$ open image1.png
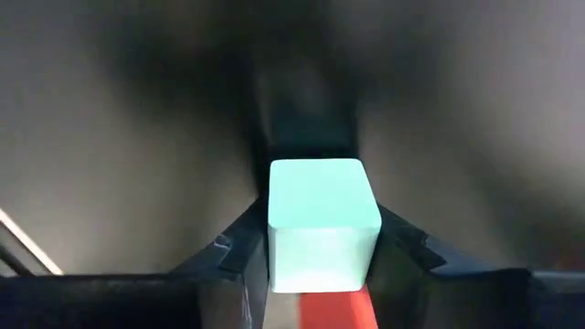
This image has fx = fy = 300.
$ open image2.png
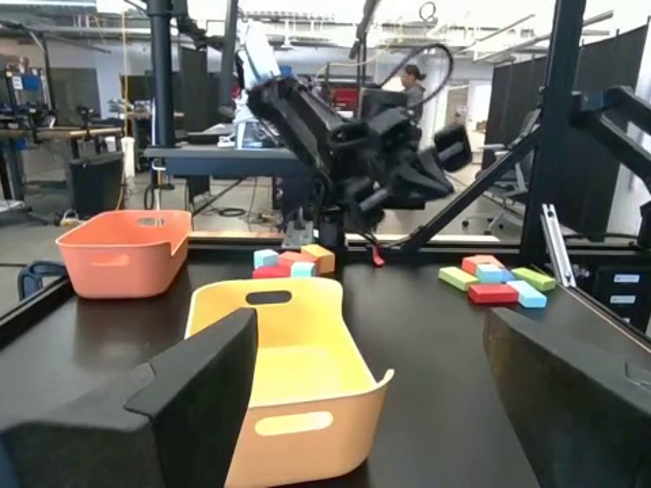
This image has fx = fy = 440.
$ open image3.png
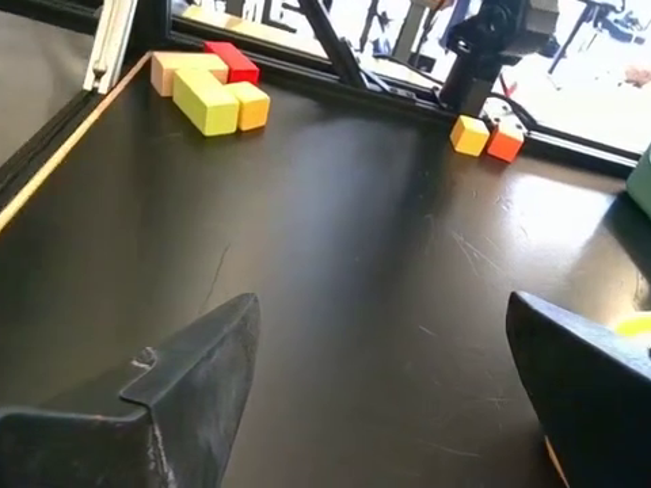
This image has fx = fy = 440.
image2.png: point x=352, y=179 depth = 0.70m
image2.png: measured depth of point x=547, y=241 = 0.74m
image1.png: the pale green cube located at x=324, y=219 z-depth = 0.08m
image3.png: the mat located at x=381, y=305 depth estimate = 0.29m
